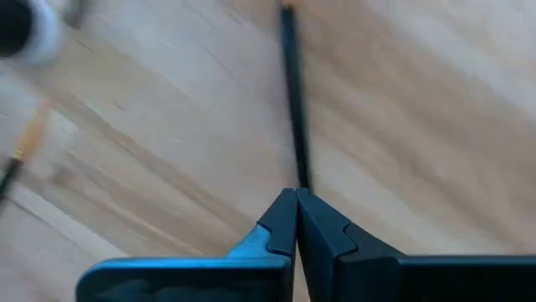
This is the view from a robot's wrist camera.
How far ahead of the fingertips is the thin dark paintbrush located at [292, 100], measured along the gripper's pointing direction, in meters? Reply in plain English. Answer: To be level with the thin dark paintbrush located at [292, 100], the gripper must still advance 0.034 m.
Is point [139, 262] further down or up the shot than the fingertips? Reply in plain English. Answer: Point [139, 262] is further down in the shot.
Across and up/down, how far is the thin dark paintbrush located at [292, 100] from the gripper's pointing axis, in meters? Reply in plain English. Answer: The alignment correction needed for the thin dark paintbrush located at [292, 100] in gripper coordinates is 0.002 m to the left and 0.033 m up.
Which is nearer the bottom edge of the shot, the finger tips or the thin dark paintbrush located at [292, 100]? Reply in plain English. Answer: The finger tips are nearer the bottom of the shot than the thin dark paintbrush located at [292, 100].
